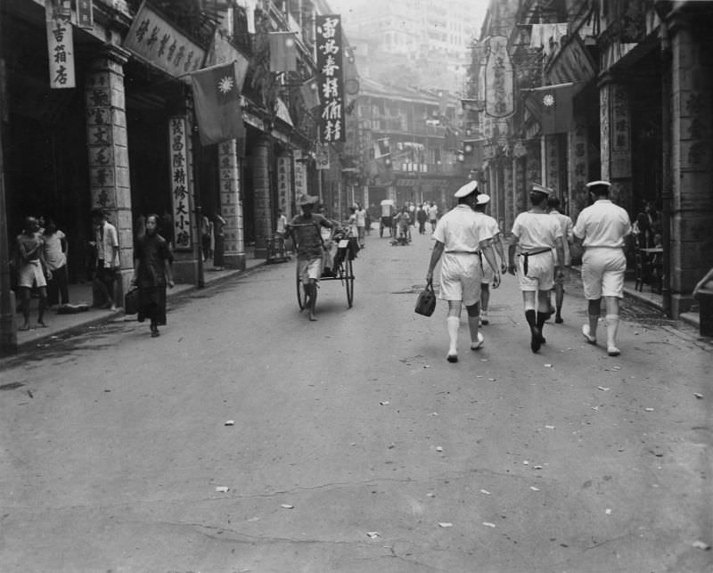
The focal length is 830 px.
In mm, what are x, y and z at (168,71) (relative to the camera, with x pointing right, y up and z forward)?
(-4117, 4691, 18188)

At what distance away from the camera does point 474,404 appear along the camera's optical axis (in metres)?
6.96

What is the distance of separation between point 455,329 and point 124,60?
9886 mm

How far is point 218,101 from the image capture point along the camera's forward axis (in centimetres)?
1888

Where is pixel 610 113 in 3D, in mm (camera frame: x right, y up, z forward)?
(5133, 3500, 16859)

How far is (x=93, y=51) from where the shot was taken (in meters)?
14.9

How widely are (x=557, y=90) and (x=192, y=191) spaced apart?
9.14 meters

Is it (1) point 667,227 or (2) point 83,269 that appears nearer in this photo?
(1) point 667,227

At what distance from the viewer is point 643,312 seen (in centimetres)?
1255

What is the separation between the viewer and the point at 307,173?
1735 inches

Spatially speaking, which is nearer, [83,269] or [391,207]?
[83,269]

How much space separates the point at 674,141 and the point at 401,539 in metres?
9.18

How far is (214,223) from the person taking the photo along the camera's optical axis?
2712cm

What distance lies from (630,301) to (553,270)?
5.07 metres

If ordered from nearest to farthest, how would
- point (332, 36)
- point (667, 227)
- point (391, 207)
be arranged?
point (667, 227) → point (332, 36) → point (391, 207)

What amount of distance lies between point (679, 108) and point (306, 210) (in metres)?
5.50

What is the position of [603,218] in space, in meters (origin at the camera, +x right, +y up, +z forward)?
(2.75, 0.75, 9.27)

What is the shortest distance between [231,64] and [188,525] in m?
15.9

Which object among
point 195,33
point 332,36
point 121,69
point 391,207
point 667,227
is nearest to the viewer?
point 667,227

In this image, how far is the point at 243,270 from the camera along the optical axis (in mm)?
24344

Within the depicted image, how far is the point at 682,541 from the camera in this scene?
412 centimetres

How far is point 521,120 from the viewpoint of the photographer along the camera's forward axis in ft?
112

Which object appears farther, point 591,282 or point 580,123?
point 580,123
